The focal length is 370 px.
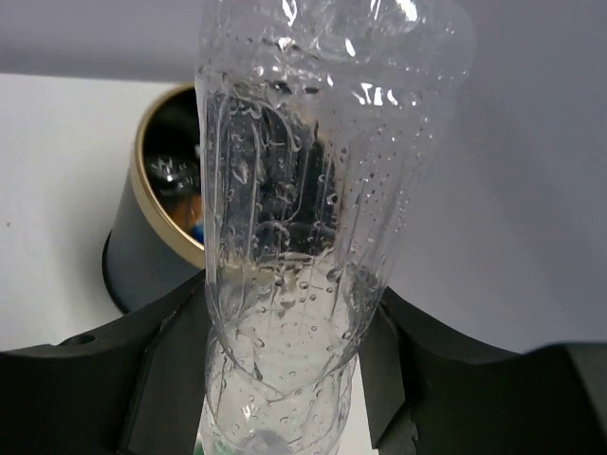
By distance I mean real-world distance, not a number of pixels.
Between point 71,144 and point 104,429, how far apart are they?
611 millimetres

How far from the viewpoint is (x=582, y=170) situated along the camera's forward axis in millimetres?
397

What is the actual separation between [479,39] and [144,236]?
450mm

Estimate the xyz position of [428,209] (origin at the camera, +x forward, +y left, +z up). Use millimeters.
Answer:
(554, -186, 36)

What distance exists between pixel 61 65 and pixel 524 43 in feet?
2.26

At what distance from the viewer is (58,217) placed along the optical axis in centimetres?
50.5

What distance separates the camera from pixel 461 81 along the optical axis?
1.557ft

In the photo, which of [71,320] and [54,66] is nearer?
[71,320]

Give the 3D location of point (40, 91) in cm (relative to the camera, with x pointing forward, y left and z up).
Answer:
(57.0, 41.0, 22.0)

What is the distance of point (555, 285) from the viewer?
0.44 meters

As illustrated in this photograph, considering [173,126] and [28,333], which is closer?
[173,126]

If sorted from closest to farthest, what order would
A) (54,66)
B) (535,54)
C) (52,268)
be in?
1. (535,54)
2. (52,268)
3. (54,66)

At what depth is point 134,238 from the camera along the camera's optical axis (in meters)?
0.36

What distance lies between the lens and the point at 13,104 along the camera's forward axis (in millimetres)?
542

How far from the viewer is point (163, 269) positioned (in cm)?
35.1

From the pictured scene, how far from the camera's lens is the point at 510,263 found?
47.4cm

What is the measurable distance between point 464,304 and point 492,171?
19.4 centimetres

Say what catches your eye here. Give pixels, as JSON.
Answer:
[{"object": "clear bottle", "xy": [303, 189]}]
